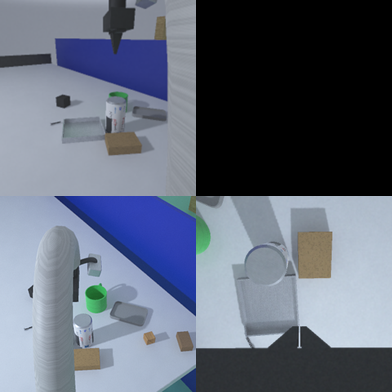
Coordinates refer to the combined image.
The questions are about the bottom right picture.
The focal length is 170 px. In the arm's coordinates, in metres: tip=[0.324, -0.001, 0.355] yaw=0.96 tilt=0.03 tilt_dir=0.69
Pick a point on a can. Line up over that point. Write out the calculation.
Can: pixel (266, 264)
Where the gripper would land: (295, 266)
Offset right in the image ~ -0.046 m
Offset up in the image ~ 0.025 m
Image right, in the arm's axes = (cos(yaw), sin(yaw)) = (cos(0.96), sin(0.96)) = (0.574, 0.819)
Image up, in the arm's axes = (-sin(yaw), cos(yaw)) = (-0.819, 0.574)
Move = offset right * image right + offset up * image up = -0.046 * (0.574, 0.819) + 0.025 * (-0.819, 0.574) = (-0.047, -0.023) m
New position = tip + move = (0.324, -0.001) + (-0.047, -0.023) = (0.277, -0.024) m
Length of the move = sqrt((-0.047)**2 + (-0.023)**2) = 0.052 m
Lined up already (within 0.02 m)? 0.052 >= 0.02, so no
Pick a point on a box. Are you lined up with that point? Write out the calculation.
Box: pixel (314, 254)
Where the gripper would land: (295, 266)
Offset right in the image ~ 0.038 m
Offset up in the image ~ 0.029 m
Image right, in the arm's axes = (cos(yaw), sin(yaw)) = (cos(0.96), sin(0.96)) = (0.574, 0.819)
Image up, in the arm's axes = (-sin(yaw), cos(yaw)) = (-0.819, 0.574)
Move = offset right * image right + offset up * image up = 0.038 * (0.574, 0.819) + 0.029 * (-0.819, 0.574) = (-0.002, 0.048) m
New position = tip + move = (0.324, -0.001) + (-0.002, 0.048) = (0.322, 0.047) m
Length of the move = sqrt((-0.002)**2 + 0.048**2) = 0.048 m
Lined up (within 0.02 m)? 0.048 >= 0.02, so no
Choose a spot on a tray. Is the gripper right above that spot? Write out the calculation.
Tray: pixel (268, 306)
Where the gripper would land: (295, 266)
Offset right in the image ~ -0.064 m
Offset up in the image ~ -0.096 m
Image right, in the arm's axes = (cos(yaw), sin(yaw)) = (cos(0.96), sin(0.96)) = (0.574, 0.819)
Image up, in the arm's axes = (-sin(yaw), cos(yaw)) = (-0.819, 0.574)
Move = offset right * image right + offset up * image up = -0.064 * (0.574, 0.819) + (-0.096) * (-0.819, 0.574) = (0.042, -0.108) m
New position = tip + move = (0.324, -0.001) + (0.042, -0.108) = (0.366, -0.109) m
Length of the move = sqrt(0.042**2 + (-0.108)**2) = 0.116 m
Lined up (within 0.02 m)? 0.116 >= 0.02, so no
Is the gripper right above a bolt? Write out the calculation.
Bolt: pixel (249, 343)
Where the gripper would land: (295, 266)
Offset right in the image ~ -0.116 m
Offset up in the image ~ -0.191 m
Image right, in the arm's axes = (cos(yaw), sin(yaw)) = (cos(0.96), sin(0.96)) = (0.574, 0.819)
Image up, in the arm's axes = (-sin(yaw), cos(yaw)) = (-0.819, 0.574)
Move = offset right * image right + offset up * image up = -0.116 * (0.574, 0.819) + (-0.191) * (-0.819, 0.574) = (0.090, -0.205) m
New position = tip + move = (0.324, -0.001) + (0.090, -0.205) = (0.414, -0.206) m
Length of the move = sqrt(0.090**2 + (-0.205)**2) = 0.224 m
Lined up (within 0.02 m)? 0.224 >= 0.02, so no
